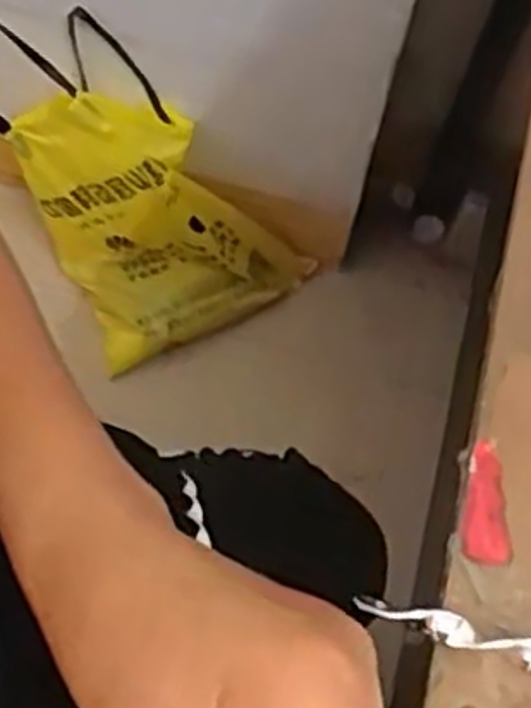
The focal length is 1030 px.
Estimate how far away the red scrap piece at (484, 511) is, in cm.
39.3
